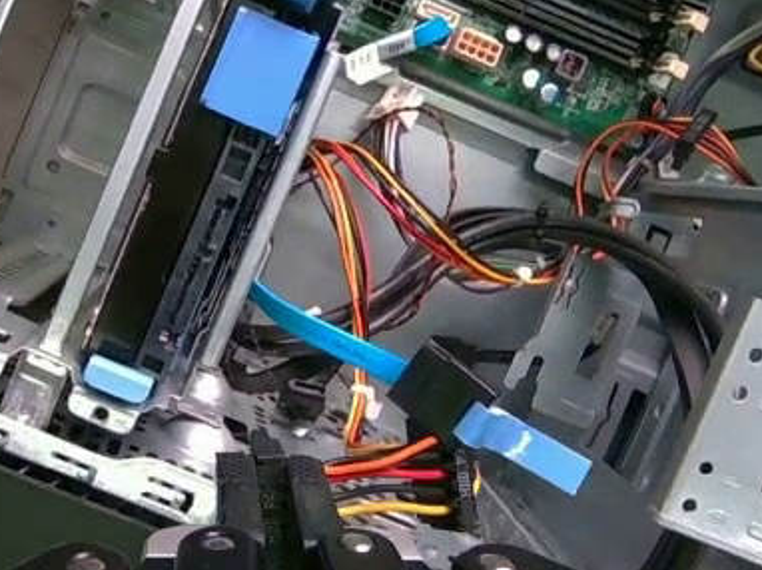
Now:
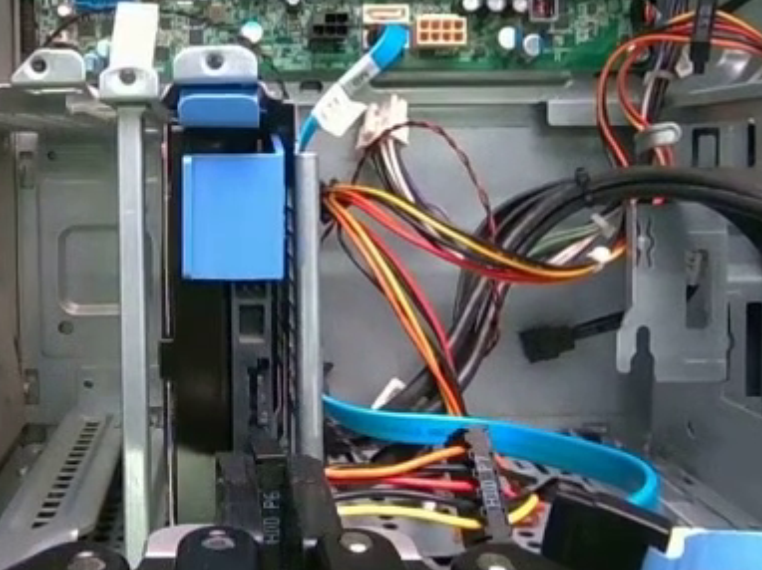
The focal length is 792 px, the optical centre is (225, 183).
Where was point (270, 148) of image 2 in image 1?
[310, 33]
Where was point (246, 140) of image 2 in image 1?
[294, 19]
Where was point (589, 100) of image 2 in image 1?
[575, 162]
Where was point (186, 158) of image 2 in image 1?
[242, 9]
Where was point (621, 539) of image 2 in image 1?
[458, 391]
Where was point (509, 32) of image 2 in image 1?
[534, 75]
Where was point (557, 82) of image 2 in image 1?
[556, 137]
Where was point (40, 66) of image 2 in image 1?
out of view
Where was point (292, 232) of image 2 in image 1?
[297, 110]
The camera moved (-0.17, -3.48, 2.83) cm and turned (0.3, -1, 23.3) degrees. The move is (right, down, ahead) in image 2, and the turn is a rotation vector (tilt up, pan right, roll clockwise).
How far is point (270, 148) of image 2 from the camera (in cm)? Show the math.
Match in image 1: (310, 33)
Lens distortion: small
Without the rotation = (310, 33) rotated by (-0.3, 1, -23.3) degrees = (258, 13)
Shift in y = 13 − 148 = -135 px
Pixels from centre = 13 − 183 = -170 px
Depth = (focal length × move down − pixels from centre × move ahead) ÷ shift = (792 × (-3.48) − (-170) × 2.83) ÷ (-135) = (-2756.16 − (-481.1)) ÷ (-135) = -2275.06 ÷ (-135) = 16.9 cm
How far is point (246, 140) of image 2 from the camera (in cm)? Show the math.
Match in image 1: (294, 19)
Lens distortion: small
Without the rotation = (294, 19) rotated by (-0.3, 1, -23.3) degrees = (238, 6)
Shift in y = 6 − 140 = -134 px
Pixels from centre = 6 − 183 = -177 px
Depth = (focal length × move down − pixels from centre × move ahead) ÷ shift = (792 × (-3.48) − (-177) × 2.83) ÷ (-134) = (-2756.16 − (-500.91)) ÷ (-134) = -2255.25 ÷ (-134) = 16.8 cm
